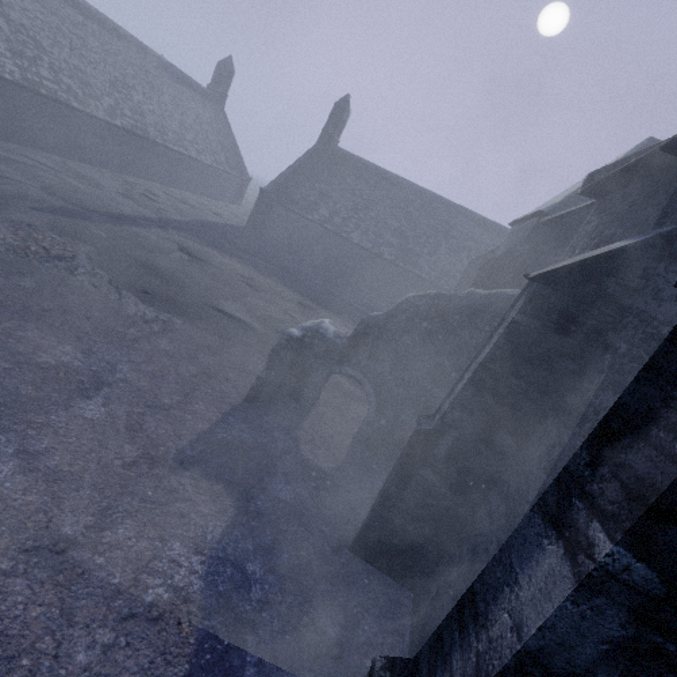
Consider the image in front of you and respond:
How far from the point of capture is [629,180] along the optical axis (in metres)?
7.41

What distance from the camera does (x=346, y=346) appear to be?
9834 mm

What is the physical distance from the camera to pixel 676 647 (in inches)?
61.3

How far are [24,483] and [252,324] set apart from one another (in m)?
9.32

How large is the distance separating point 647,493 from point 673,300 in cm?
368

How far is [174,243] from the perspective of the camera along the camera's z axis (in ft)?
61.4

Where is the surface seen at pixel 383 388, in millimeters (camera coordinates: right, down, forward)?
(954, 1117, 9708)

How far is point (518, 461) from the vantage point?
5.68 meters

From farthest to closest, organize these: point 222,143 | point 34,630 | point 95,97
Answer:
point 222,143 → point 95,97 → point 34,630

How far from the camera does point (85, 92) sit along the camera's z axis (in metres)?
25.5

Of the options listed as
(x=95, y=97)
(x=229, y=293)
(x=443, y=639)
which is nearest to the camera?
(x=443, y=639)

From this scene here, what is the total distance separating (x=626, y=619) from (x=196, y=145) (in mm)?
42606

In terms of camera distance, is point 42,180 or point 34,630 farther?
point 42,180

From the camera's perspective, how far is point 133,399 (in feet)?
24.3

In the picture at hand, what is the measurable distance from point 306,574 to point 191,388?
4.40 meters

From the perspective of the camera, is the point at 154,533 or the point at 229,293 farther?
the point at 229,293

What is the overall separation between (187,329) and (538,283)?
8.64 metres

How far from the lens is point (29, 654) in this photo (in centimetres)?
353

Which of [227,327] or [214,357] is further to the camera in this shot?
[227,327]

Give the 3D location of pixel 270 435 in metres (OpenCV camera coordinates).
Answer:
(-1.37, 1.94, 8.53)

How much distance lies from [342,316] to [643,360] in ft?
57.0

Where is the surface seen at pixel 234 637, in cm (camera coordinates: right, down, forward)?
(-114, 323, 459)

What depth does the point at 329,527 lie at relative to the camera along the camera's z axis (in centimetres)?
694
